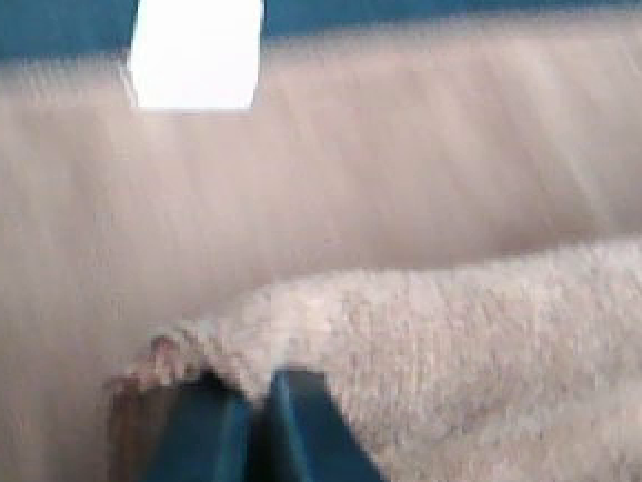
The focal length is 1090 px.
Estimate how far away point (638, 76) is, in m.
0.294
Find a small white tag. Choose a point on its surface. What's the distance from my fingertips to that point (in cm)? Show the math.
Where the fingertips would meet: at (248, 452), depth ≈ 12.1 cm
Small white tag: at (201, 7), depth ≈ 26.5 cm
Forward = object depth - fingertip depth = 26.5 - 12.1 = 14.4 cm
Right of the fingertips ≈ -1.2 cm
Down from the fingertips ≈ -7.0 cm
Straight-line distance = √(forward² + right² + down²) = √(14.4² + (-1.2)² + (-7.0)²) = 16.1 cm
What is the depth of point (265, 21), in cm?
26.8
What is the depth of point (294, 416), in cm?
10.4
